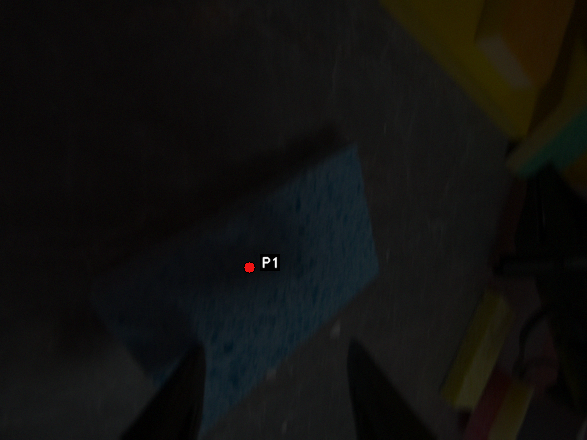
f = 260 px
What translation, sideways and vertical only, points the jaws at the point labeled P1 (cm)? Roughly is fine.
1 centimeter left, 2 centimeters up
